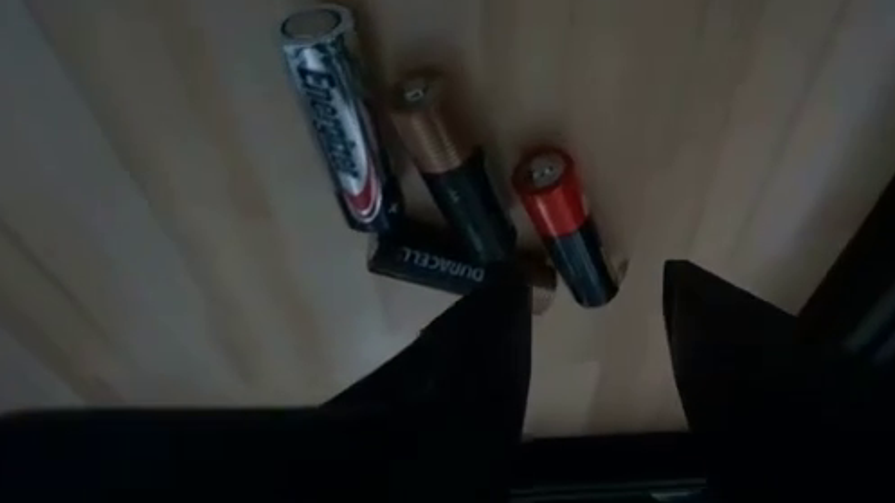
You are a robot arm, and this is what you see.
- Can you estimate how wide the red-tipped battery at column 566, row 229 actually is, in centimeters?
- ~1.2 centimeters.
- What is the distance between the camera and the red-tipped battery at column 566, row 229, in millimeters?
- ~135 millimeters.
